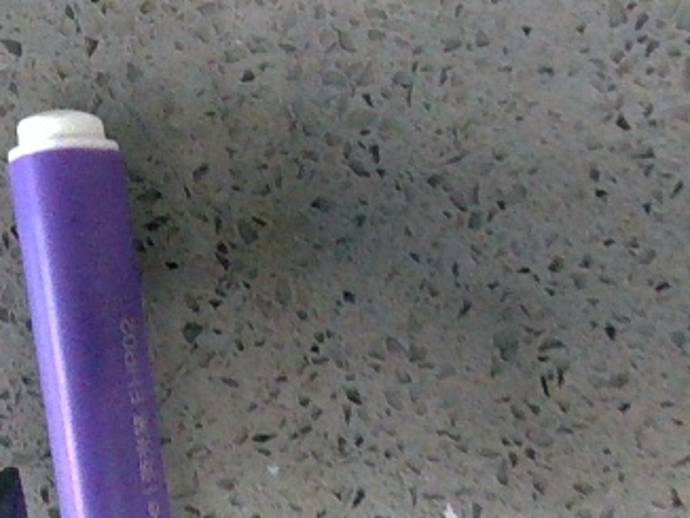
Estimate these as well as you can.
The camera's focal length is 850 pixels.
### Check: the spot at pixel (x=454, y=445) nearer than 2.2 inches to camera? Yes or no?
no

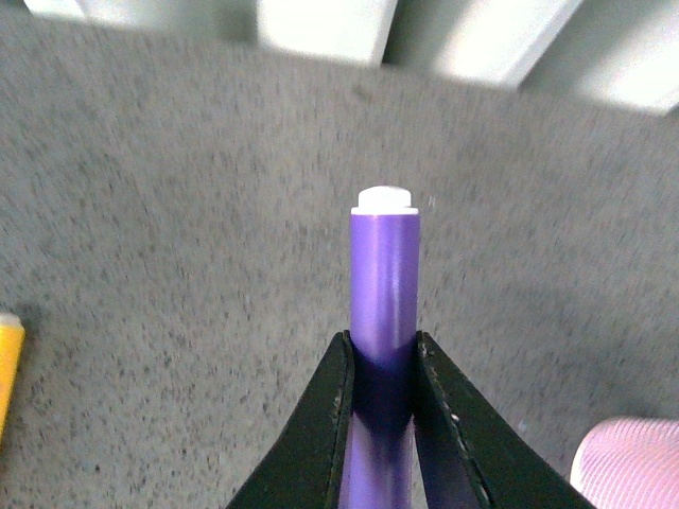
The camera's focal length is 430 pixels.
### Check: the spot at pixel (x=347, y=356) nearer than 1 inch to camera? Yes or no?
no

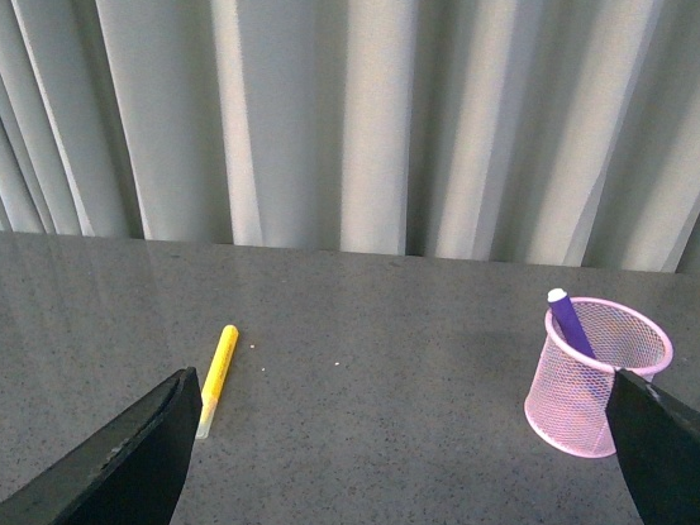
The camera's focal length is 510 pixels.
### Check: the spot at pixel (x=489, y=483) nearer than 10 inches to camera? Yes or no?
no

